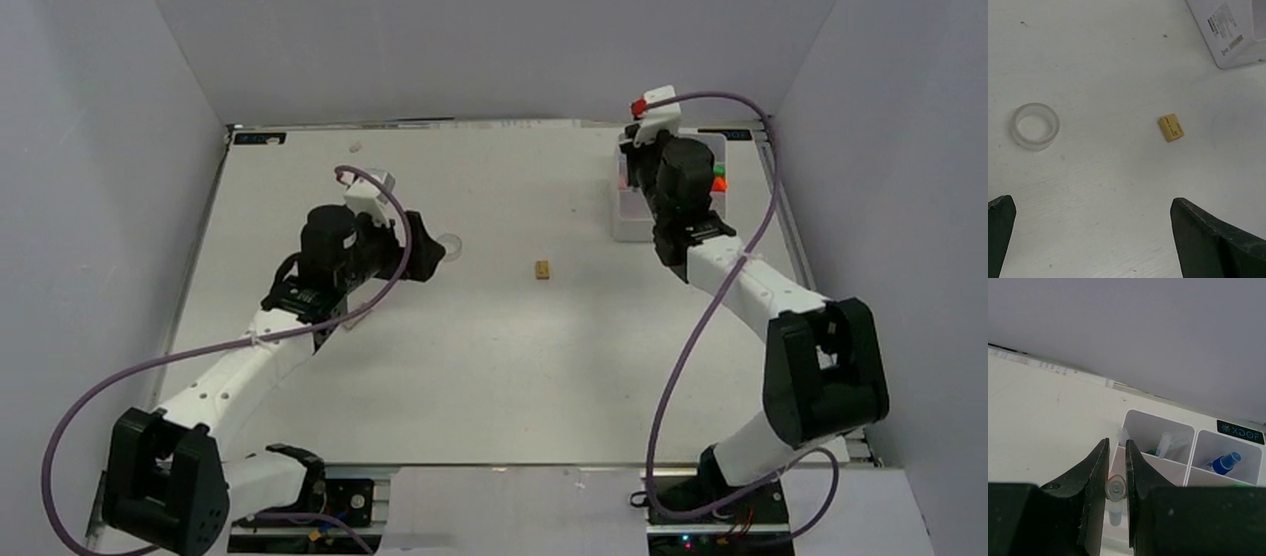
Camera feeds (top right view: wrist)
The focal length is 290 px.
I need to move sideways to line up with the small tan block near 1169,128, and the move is 91mm right.
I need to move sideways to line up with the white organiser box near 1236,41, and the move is 193mm right.
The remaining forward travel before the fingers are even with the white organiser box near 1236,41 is 316mm.
